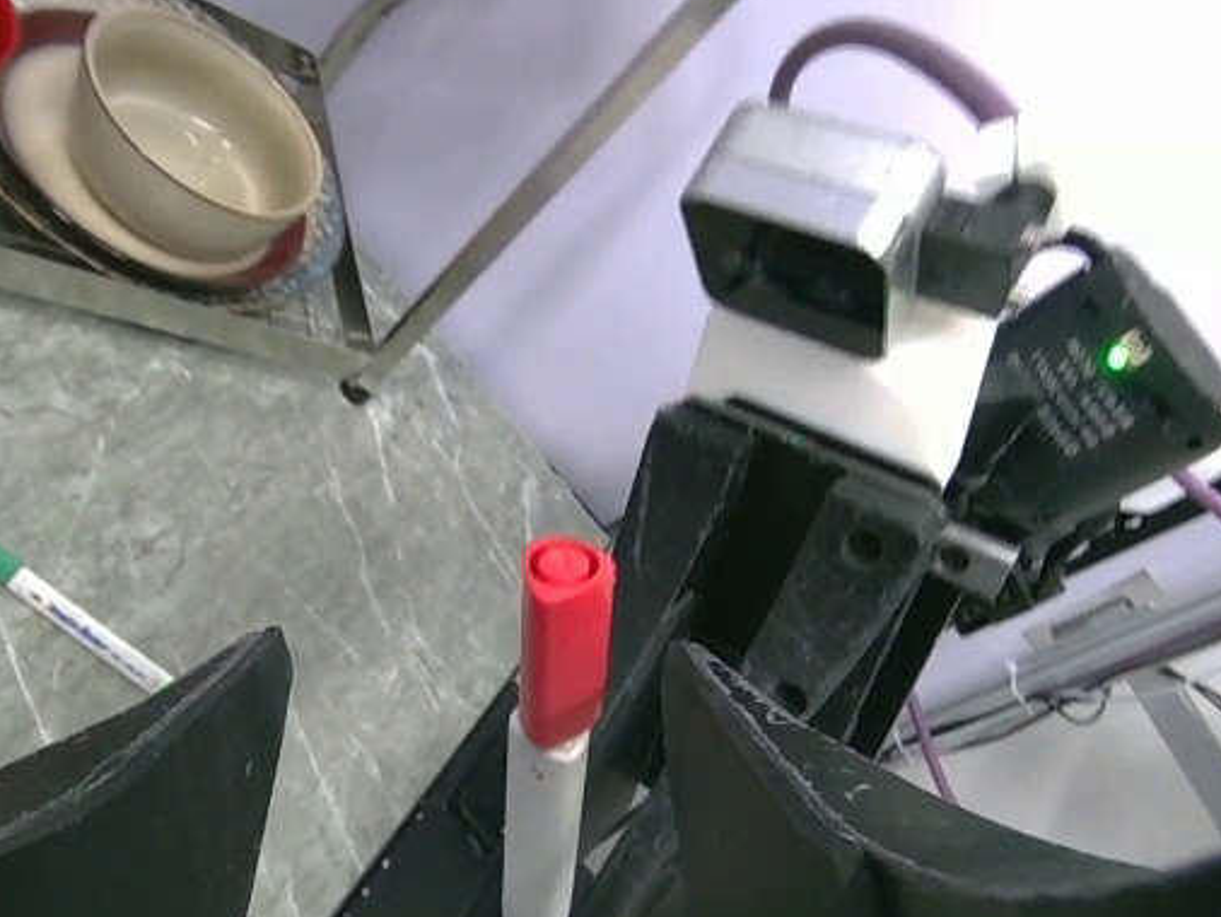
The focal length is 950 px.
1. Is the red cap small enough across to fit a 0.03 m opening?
Yes.
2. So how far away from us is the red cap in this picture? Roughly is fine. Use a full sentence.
The red cap is at a depth of 0.12 m.
